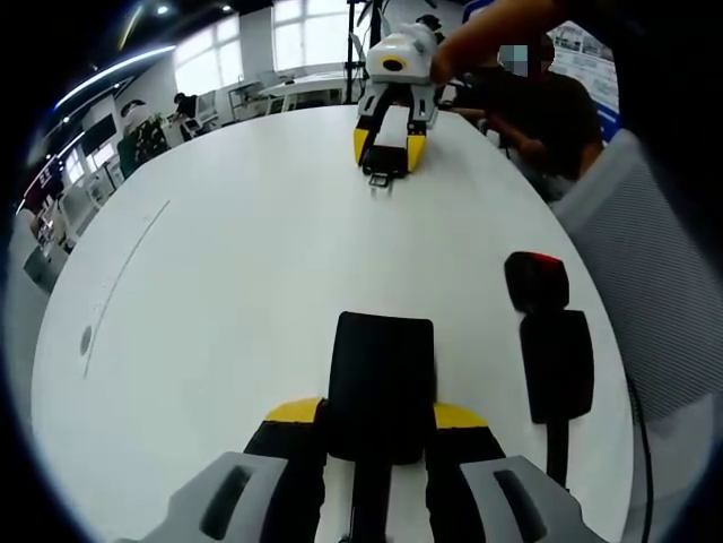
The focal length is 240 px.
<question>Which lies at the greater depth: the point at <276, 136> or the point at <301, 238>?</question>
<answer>It would be the point at <276, 136>.</answer>
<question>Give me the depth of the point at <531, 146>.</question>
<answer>Estimated at 617mm.</answer>
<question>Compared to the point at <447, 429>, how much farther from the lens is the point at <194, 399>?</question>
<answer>Just about 40mm.</answer>
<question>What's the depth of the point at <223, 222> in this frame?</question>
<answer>Depth: 219mm.</answer>
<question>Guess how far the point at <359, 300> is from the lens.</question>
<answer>Looks like 167mm.</answer>
